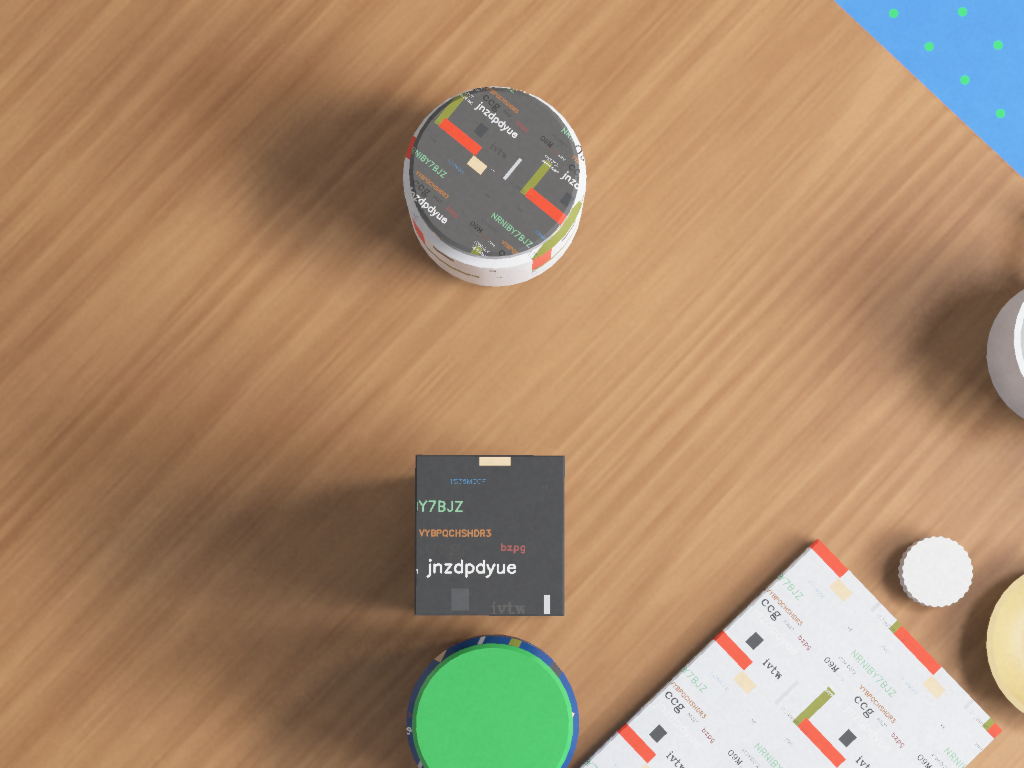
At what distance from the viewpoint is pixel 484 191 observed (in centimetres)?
138.6

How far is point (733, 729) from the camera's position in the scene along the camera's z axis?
146.3cm

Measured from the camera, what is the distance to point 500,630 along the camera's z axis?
147.9 cm

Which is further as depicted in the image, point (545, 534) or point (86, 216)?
point (86, 216)

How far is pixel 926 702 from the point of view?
146.4 centimetres

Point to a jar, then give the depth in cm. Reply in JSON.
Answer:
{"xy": [494, 185], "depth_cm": 138.6}

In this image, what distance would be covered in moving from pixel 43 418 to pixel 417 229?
0.715 feet

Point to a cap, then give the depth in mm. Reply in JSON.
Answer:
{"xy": [935, 571], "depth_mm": 1464}

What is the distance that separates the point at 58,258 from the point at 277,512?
168 millimetres

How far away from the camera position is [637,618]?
4.853 feet

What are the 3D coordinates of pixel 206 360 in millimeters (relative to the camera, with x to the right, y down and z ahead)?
(-152, -12, 1488)

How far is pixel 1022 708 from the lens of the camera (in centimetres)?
145.3

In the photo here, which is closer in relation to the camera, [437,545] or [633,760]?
[437,545]

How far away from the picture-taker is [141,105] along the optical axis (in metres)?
1.497

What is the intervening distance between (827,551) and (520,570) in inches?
9.43

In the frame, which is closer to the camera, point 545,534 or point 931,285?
point 545,534

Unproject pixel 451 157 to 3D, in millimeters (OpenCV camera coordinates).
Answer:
(-28, -105, 1387)

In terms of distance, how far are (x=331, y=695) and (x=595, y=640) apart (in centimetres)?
13.3

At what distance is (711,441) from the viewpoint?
148.5 centimetres
